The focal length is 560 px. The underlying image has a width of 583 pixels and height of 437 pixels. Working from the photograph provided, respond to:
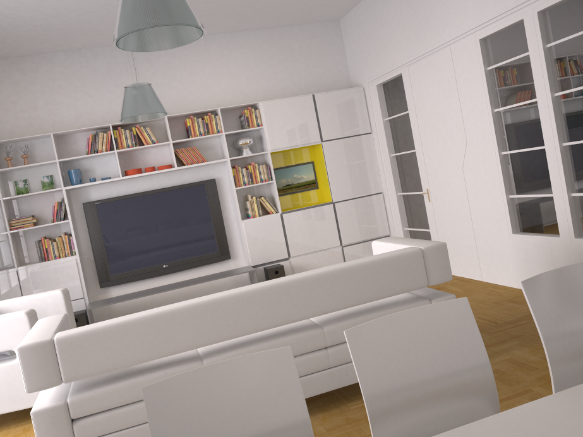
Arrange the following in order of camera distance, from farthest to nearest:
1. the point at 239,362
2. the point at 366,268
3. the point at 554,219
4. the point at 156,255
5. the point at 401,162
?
the point at 401,162 → the point at 156,255 → the point at 554,219 → the point at 366,268 → the point at 239,362

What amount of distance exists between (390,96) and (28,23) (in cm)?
446

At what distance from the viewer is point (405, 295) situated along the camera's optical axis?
3.84 m

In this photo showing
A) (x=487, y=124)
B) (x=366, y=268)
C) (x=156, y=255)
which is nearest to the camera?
(x=366, y=268)

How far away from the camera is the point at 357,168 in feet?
24.9

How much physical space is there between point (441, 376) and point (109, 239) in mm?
5705

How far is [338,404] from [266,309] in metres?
0.80

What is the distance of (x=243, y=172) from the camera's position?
23.7ft

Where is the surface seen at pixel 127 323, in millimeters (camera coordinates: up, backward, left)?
(-577, -3101, 904)

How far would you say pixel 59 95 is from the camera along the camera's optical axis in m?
6.85

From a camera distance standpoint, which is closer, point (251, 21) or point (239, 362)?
point (239, 362)

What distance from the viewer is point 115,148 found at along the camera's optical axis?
22.0ft

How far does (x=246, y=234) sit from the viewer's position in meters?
7.17

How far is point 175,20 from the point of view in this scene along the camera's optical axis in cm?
257

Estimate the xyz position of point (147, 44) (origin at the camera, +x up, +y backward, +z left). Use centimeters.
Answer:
(92, -294, 76)

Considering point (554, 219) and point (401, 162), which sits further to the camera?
point (401, 162)

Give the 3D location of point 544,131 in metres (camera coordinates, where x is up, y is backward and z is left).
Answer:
(0.72, -4.63, -2.09)

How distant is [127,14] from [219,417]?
1.87m

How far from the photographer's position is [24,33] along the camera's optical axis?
5951 mm

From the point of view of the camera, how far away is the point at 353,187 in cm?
758

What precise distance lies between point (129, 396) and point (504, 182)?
151 inches

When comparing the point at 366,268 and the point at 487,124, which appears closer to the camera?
the point at 366,268

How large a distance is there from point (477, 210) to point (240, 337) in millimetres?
3237
